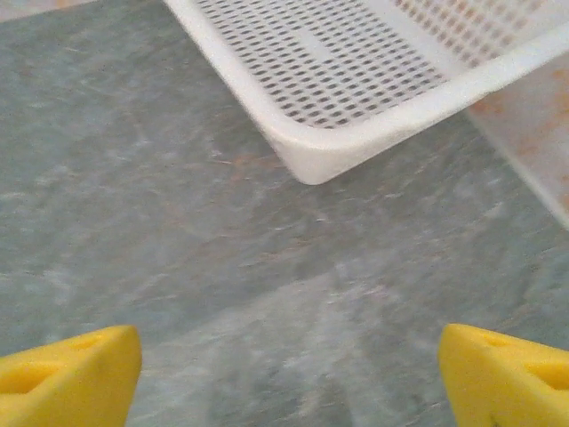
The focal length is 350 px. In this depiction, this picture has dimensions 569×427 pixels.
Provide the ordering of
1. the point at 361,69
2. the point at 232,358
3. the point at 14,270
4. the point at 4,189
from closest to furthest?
the point at 232,358 → the point at 14,270 → the point at 4,189 → the point at 361,69

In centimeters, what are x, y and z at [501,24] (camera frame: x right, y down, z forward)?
(17.3, -15.1, 27.8)

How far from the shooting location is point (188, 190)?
26.7cm

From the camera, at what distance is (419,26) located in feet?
1.12

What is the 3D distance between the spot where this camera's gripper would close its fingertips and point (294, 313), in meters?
0.14

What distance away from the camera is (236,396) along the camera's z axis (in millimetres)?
203

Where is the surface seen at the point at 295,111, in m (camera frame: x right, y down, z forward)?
(0.006, -0.085, 0.299)

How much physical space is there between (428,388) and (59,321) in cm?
23.4

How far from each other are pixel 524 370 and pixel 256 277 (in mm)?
183

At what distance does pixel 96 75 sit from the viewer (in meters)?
0.32

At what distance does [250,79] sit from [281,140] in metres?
0.04

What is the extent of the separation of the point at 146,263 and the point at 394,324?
0.563 ft

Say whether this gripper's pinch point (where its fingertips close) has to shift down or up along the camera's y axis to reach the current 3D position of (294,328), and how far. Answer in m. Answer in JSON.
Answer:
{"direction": "down", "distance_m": 0.040}

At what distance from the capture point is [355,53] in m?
0.33

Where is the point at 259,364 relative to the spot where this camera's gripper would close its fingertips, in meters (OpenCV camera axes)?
(-0.018, 0.059, 0.118)

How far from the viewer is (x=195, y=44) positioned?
34.4 cm

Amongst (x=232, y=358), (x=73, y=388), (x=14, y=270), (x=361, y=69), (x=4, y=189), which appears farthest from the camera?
(x=361, y=69)

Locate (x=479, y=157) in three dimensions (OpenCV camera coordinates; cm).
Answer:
(16.0, -4.4, 28.9)

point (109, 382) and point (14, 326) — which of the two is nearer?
point (109, 382)

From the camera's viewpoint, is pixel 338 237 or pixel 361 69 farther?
pixel 361 69

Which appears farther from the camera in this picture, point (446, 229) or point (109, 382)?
point (446, 229)

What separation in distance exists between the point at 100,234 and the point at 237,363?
13.4 centimetres

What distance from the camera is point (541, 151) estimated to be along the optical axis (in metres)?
0.32

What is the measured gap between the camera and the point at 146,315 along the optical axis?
22.3cm

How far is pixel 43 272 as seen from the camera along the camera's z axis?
0.768 ft

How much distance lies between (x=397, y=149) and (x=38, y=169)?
0.29m

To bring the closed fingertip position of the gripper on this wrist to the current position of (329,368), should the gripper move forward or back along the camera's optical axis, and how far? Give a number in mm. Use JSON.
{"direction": "forward", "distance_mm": 118}
